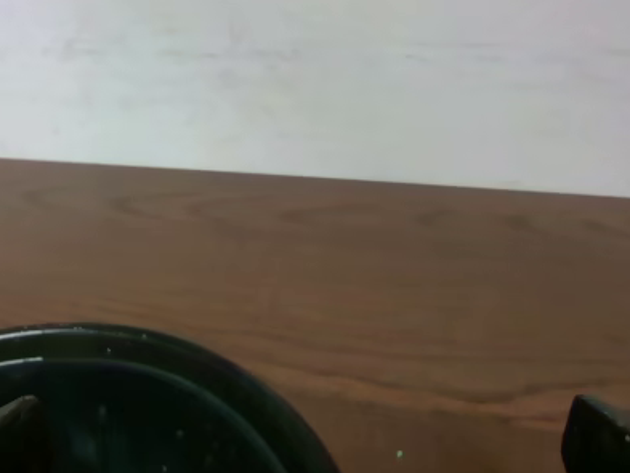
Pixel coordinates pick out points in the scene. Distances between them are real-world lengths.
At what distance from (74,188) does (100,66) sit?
145mm

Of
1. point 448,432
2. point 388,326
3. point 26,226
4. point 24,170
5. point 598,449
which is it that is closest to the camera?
point 598,449

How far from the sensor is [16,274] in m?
0.437

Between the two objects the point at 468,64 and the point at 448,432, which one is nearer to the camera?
the point at 448,432

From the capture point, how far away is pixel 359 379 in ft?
1.078

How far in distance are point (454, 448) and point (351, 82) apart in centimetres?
39.3

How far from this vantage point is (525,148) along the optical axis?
1.812 ft

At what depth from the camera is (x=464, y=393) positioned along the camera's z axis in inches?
12.49

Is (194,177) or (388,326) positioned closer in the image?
(388,326)

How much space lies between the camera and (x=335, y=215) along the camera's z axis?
0.528 m

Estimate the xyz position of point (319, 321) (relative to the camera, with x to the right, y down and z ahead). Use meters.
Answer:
(0.003, 0.062, 0.380)

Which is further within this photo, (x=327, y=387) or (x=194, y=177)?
(x=194, y=177)

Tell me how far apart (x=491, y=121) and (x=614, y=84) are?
0.378ft

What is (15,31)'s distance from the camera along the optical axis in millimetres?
602

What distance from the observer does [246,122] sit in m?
0.598

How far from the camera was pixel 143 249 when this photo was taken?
1.555 ft

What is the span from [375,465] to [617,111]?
0.437 metres

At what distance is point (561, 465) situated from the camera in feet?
0.893

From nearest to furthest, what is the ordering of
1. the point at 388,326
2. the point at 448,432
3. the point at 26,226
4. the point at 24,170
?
the point at 448,432 → the point at 388,326 → the point at 26,226 → the point at 24,170

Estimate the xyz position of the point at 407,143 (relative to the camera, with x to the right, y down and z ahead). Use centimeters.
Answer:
(10.1, -10.1, 57.4)

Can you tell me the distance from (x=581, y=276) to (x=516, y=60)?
0.224 metres

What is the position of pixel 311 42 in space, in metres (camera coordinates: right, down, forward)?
(-0.004, -0.201, 0.546)

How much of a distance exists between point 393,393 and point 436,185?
1.059 feet
